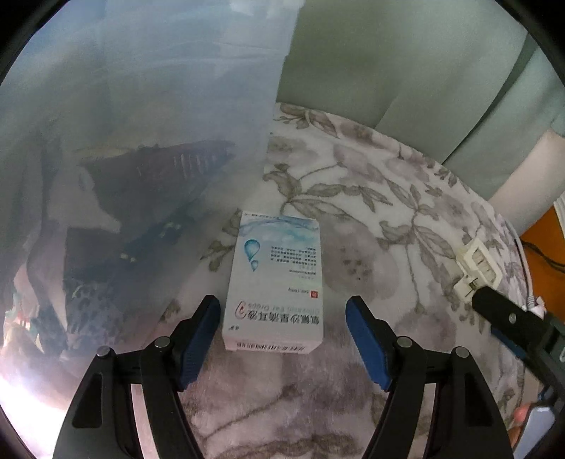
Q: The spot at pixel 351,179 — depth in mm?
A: ~189 mm.
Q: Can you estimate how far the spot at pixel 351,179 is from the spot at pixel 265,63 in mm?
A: ~137 mm.
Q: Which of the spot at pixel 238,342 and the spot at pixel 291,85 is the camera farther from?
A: The spot at pixel 291,85.
